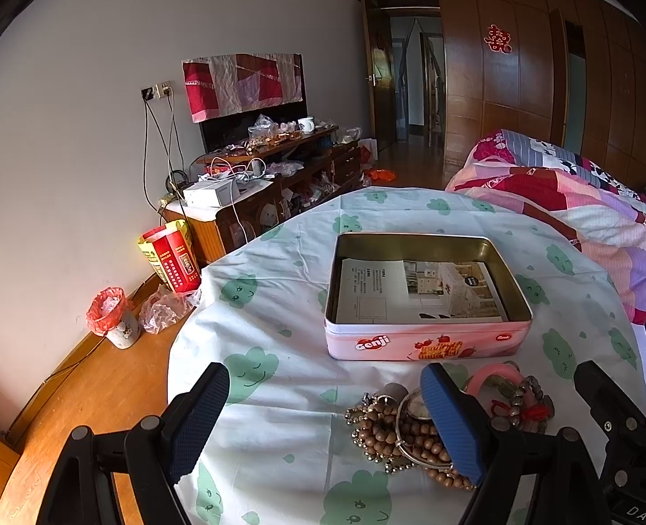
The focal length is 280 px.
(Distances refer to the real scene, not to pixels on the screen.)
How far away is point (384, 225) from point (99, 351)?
4.759 feet

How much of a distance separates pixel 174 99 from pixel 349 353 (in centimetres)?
154.1

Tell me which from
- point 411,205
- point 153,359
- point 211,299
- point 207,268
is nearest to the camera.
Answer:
point 211,299

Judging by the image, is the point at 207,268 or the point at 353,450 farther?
the point at 207,268

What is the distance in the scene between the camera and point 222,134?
135.4cm

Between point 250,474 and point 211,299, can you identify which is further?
point 211,299

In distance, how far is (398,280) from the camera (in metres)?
0.330

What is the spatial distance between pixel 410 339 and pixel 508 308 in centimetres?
14.0

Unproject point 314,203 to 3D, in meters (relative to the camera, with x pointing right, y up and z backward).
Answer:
(-0.055, 0.378, -1.729)

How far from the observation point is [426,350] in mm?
226

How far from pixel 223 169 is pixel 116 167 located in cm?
57.5

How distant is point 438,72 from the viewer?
116.04 inches

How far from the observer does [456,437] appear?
6.7 cm

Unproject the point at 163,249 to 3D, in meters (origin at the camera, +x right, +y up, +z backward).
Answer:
(-0.751, 0.076, -1.146)

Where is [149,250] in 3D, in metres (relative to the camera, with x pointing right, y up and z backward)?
(-0.826, 0.078, -1.134)

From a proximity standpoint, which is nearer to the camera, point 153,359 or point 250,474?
point 250,474

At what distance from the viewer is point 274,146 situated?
52.64 inches

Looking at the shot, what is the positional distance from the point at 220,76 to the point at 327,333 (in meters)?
1.499

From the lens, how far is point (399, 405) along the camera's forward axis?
0.172 meters

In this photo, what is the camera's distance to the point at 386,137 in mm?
3401

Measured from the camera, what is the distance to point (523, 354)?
0.712 feet

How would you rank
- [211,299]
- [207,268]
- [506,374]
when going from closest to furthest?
[506,374] → [211,299] → [207,268]

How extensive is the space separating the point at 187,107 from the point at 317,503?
1656mm
